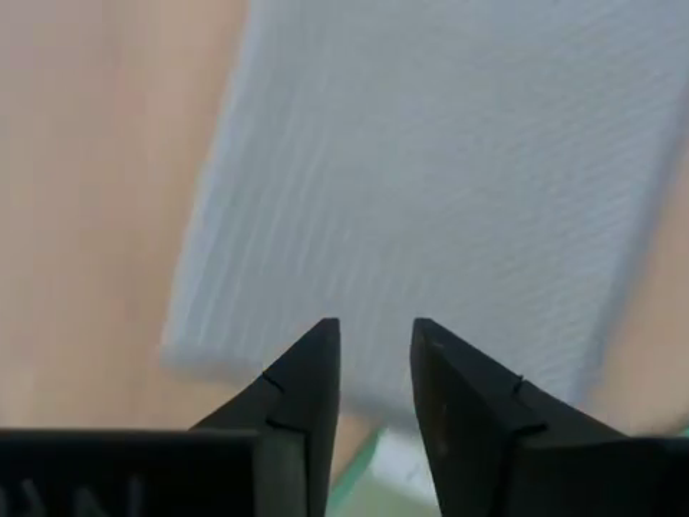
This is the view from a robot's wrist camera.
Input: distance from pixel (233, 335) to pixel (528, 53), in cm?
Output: Approximately 16.8 cm.
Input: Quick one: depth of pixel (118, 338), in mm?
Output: Depth: 203 mm.
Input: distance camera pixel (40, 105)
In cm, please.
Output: About 19.8 cm.
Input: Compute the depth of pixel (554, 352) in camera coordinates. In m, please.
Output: 0.194 m.
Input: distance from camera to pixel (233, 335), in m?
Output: 0.200 m, roughly.
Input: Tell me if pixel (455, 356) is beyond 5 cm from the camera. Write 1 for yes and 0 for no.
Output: 1
